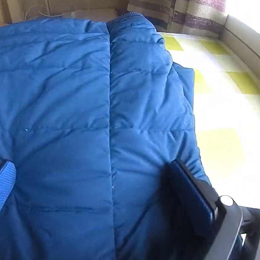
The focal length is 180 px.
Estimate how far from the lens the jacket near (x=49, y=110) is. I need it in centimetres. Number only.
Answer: 11
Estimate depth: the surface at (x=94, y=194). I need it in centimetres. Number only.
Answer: 9
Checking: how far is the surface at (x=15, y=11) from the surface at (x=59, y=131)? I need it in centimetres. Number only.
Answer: 106
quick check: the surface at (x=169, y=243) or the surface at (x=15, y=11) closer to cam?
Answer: surface at (x=169, y=243)
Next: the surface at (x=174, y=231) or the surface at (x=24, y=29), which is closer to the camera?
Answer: surface at (x=174, y=231)
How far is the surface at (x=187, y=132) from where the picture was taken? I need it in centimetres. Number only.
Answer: 12
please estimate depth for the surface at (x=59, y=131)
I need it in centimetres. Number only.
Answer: 11
